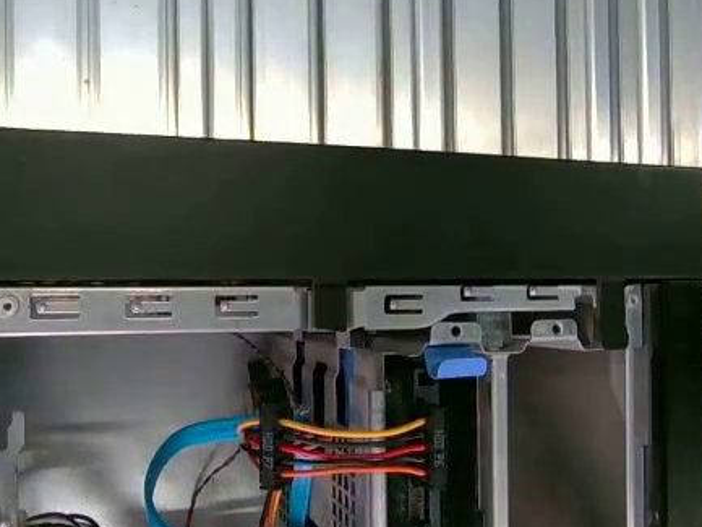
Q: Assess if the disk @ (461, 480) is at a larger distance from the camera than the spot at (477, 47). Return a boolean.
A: False
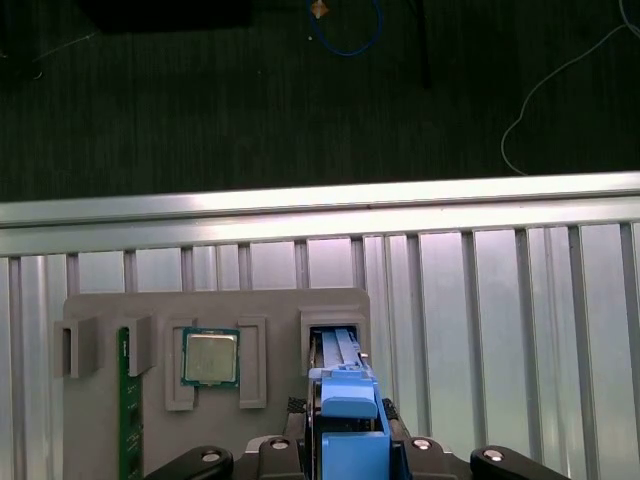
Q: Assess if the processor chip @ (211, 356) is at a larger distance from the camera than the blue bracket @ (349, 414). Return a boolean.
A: True
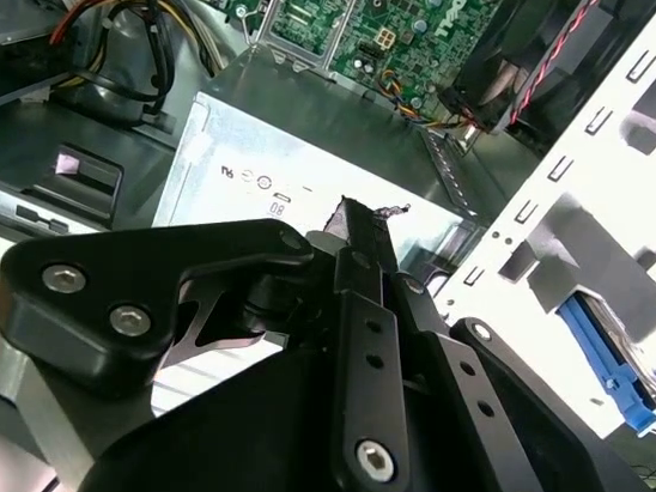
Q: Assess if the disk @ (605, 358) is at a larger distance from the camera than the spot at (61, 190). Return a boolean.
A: True
